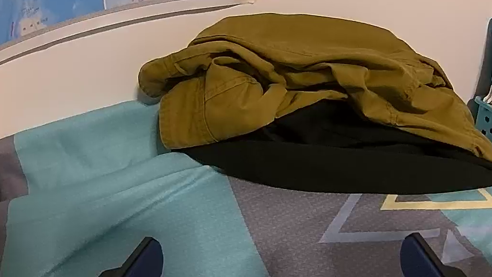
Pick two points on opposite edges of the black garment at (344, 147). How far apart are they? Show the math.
True size ≈ 8.0 cm
Endpoints: (343, 193), (346, 103)
Size in pixels = sqrt((346 - 343)^2 + (193 - 103)^2) = 90 px
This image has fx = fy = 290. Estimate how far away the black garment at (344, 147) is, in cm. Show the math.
Depth = focal length * true size / size in pixels = 290 * 8.0 / 90 = 25.8 cm
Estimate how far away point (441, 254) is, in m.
0.196
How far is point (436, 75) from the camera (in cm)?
25.7
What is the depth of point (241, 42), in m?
0.253
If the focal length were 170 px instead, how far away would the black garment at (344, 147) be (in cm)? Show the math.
Depth = focal length * true size / size in pixels = 170 * 8.0 / 90 = 15.1 cm
